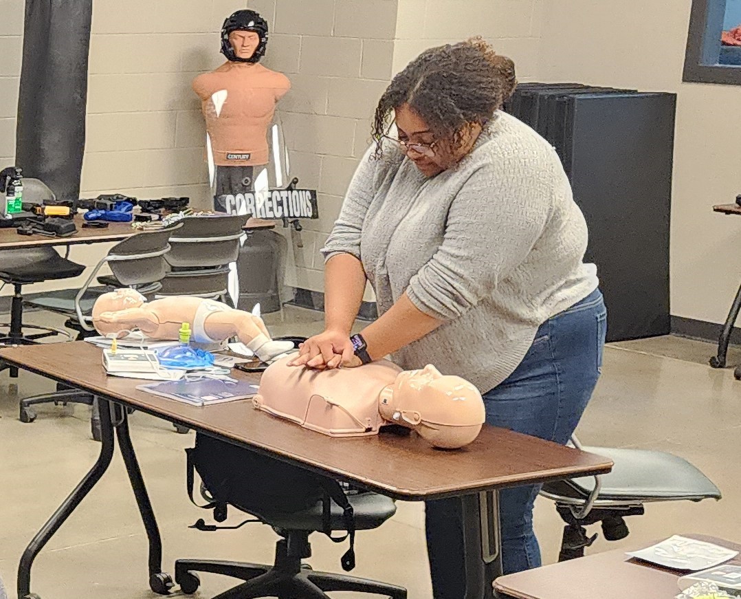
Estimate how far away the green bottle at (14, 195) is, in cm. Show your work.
Edge pixels: (14, 167), (12, 216)
Actual size: about 18.8 cm
Size in pixels = sqrt((14 - 12)^2 + (216 - 167)^2) = 49 px
Focal length: about 1320 px
Depth = focal length * actual size / size in pixels = 1320 * 18.8 / 49 = 506.4 cm
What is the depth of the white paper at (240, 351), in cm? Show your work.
Edge pixels: (229, 343), (250, 358)
Actual size: about 6.0 cm
Size in pixels = sqrt((250 - 229)^2 + (358 - 343)^2) = 26 px
Depth = focal length * actual size / size in pixels = 1320 * 6.0 / 26 = 304.6 cm
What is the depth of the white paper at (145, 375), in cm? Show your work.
Edge pixels: (107, 374), (185, 374)
Actual size: about 16.5 cm
Size in pixels = 185 - 107 = 78 px
Depth = focal length * actual size / size in pixels = 1320 * 16.5 / 78 = 279.2 cm
